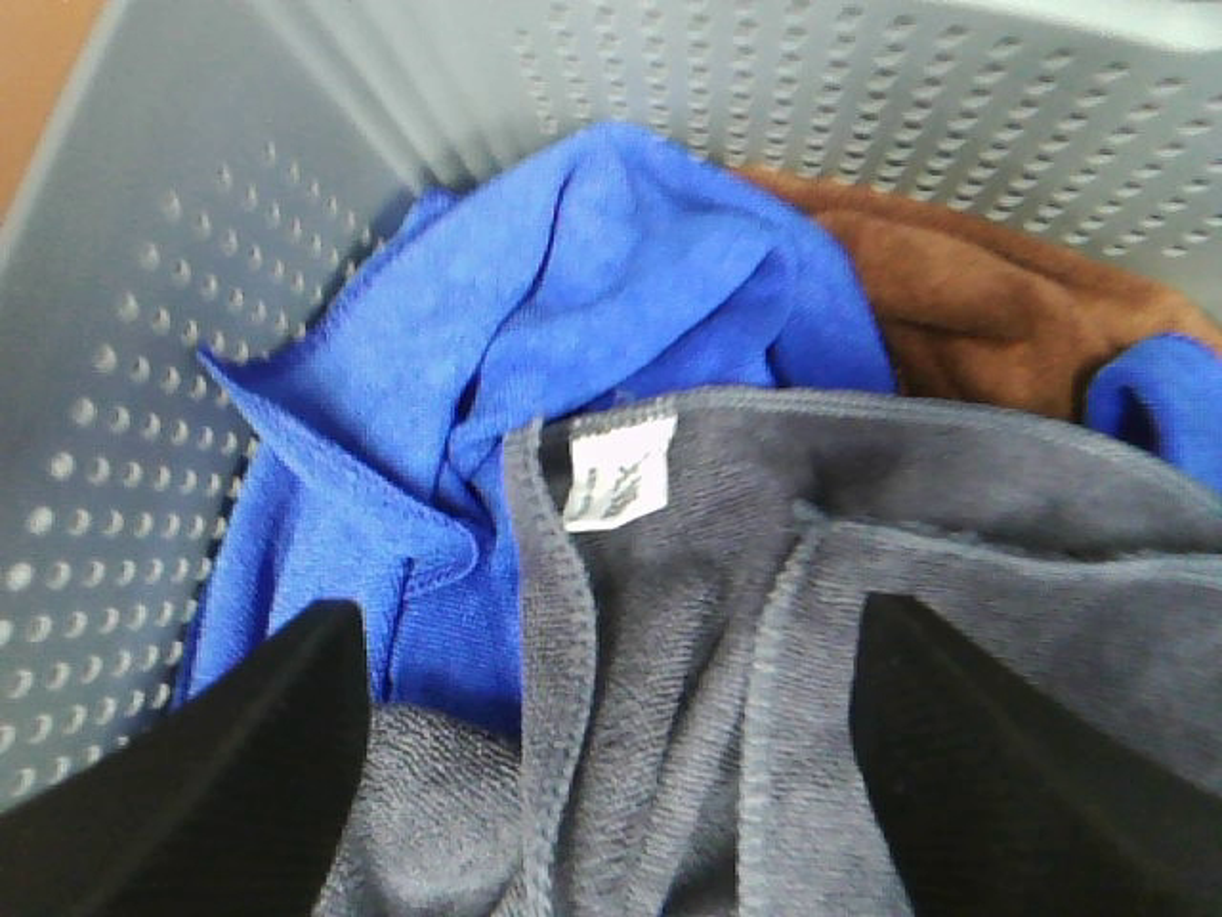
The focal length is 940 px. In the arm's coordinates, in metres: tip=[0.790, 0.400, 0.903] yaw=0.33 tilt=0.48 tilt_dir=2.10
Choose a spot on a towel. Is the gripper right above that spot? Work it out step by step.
Towel: at (999, 316)
Going straight down, the gripper lands at: (635, 606)
Error right in the picture ≈ 0.090 m
Error up in the picture ≈ 0.072 m
Picture right, in the arm's axes = (cos(yaw), sin(yaw)) = (cos(0.33), sin(0.33)) = (0.946, 0.324)
Picture up, in the arm's axes = (-sin(yaw), cos(yaw)) = (-0.324, 0.946)
Move = error right · picture right + error up · picture up = 0.090 · (0.946, 0.324) + 0.072 · (-0.324, 0.946) = (0.062, 0.097) m
New position = tip + move = (0.790, 0.400) + (0.062, 0.097) = (0.852, 0.497) m
Length of the move = √(0.062² + 0.097²) = 0.115 m
Lined up (within 0.02 m)? 0.115 ≥ 0.02, so no
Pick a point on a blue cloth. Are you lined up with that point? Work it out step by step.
Blue cloth: at (613, 272)
Going straight down, the gripper lands at: (635, 606)
Error right in the picture ≈ -0.007 m
Error up in the picture ≈ 0.078 m
Picture right, in the arm's axes = (cos(yaw), sin(yaw)) = (cos(0.33), sin(0.33)) = (0.946, 0.324)
Picture up, in the arm's axes = (-sin(yaw), cos(yaw)) = (-0.324, 0.946)
Move = error right · picture right + error up · picture up = -0.007 · (0.946, 0.324) + 0.078 · (-0.324, 0.946) = (-0.032, 0.072) m
New position = tip + move = (0.790, 0.400) + (-0.032, 0.072) = (0.758, 0.472) m
Length of the move = √((-0.032)² + 0.072²) = 0.079 m
Lined up (within 0.02 m)? 0.079 ≥ 0.02, so no
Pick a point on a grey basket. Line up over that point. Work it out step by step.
Grey basket: at (235, 148)
Going straight down, the gripper lands at: (635, 606)
Error right in the picture ≈ -0.078 m
Error up in the picture ≈ 0.089 m
Picture right, in the arm's axes = (cos(yaw), sin(yaw)) = (cos(0.33), sin(0.33)) = (0.946, 0.324)
Picture up, in the arm's axes = (-sin(yaw), cos(yaw)) = (-0.324, 0.946)
Move = error right · picture right + error up · picture up = -0.078 · (0.946, 0.324) + 0.089 · (-0.324, 0.946) = (-0.103, 0.059) m
New position = tip + move = (0.790, 0.400) + (-0.103, 0.059) = (0.687, 0.459) m
Length of the move = √((-0.103)² + 0.059²) = 0.119 m
Already lined up (within 0.02 m)? 0.119 ≥ 0.02, so no
